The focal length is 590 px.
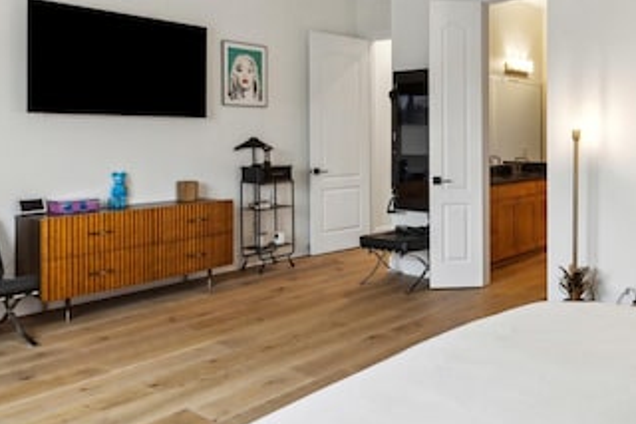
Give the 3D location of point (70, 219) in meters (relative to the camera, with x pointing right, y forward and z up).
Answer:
(-1.67, 4.43, -0.02)

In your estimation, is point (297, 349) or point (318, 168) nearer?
point (297, 349)

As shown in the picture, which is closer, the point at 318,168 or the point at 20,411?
the point at 20,411

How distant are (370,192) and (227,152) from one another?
6.08 feet

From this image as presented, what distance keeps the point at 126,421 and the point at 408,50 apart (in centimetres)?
380

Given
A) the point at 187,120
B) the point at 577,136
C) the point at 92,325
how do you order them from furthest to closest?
the point at 187,120 → the point at 92,325 → the point at 577,136

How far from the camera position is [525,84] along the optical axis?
695 centimetres

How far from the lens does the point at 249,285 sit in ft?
17.5

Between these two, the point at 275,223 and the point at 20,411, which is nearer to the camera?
the point at 20,411

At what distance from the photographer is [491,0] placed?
460cm

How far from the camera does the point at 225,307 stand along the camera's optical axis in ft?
15.4

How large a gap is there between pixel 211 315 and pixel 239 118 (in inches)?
83.0

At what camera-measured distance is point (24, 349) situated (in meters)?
4.01

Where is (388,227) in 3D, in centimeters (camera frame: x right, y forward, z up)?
(90, 730, -18)

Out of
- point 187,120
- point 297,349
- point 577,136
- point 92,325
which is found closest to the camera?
point 577,136

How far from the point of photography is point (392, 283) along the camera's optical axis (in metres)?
5.18

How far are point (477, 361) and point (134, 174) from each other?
421cm

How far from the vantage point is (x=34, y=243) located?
4413mm

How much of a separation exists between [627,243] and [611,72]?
0.92 meters

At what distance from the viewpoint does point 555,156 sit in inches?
127

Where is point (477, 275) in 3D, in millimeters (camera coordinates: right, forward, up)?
(1353, 4896, -523)

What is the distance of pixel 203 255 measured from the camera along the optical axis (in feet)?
17.0

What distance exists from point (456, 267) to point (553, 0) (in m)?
2.45
